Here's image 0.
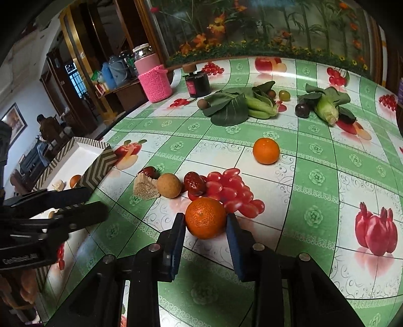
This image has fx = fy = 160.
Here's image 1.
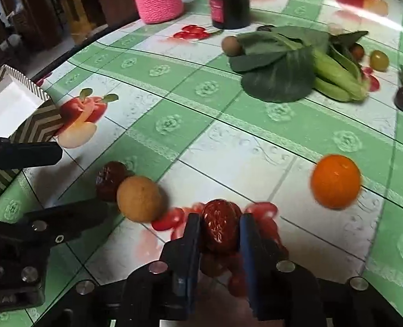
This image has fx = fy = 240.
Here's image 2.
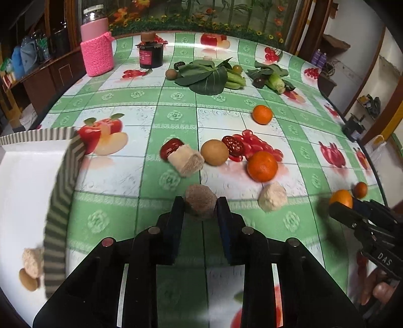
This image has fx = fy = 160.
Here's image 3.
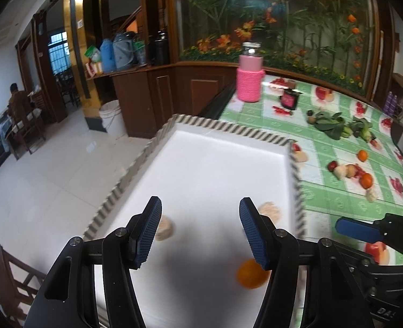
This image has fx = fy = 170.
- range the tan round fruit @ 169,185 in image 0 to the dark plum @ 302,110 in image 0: 9.5 inches.
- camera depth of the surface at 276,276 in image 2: 4.0 inches.
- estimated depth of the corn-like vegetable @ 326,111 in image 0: 6.9 inches.
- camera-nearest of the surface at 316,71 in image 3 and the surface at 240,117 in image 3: The surface at 240,117 in image 3.
